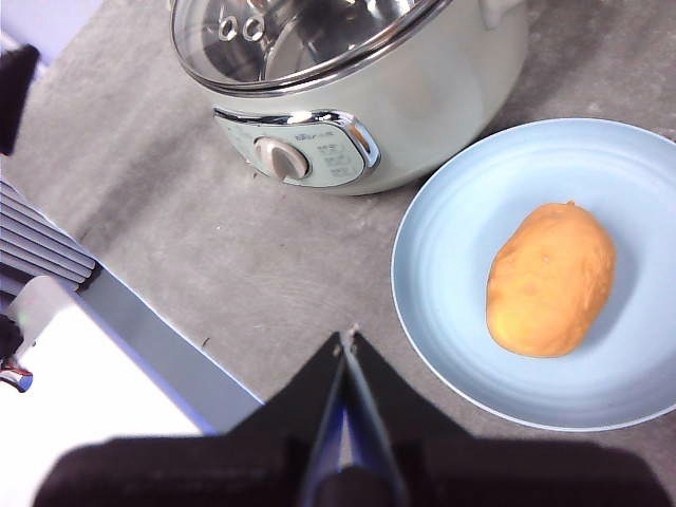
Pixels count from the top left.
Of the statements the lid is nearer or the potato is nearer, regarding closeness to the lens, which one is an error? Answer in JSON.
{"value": "the lid is nearer"}
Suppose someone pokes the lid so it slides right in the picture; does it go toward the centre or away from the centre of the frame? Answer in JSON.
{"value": "toward the centre"}
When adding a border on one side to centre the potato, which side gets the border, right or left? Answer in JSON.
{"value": "right"}
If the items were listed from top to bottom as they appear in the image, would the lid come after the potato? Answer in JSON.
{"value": "no"}
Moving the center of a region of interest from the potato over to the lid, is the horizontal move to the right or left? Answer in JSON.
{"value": "left"}
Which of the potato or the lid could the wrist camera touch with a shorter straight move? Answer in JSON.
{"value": "the potato"}
